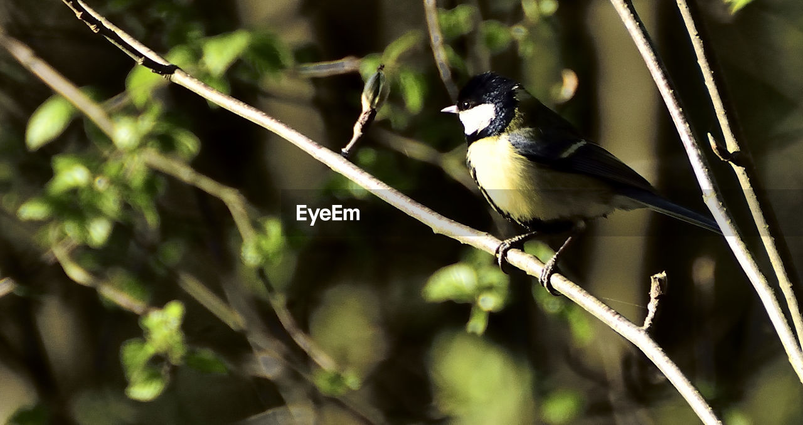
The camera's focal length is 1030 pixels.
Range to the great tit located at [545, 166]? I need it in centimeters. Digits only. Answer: 46.8
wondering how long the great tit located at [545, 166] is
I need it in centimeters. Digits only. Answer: 13.6
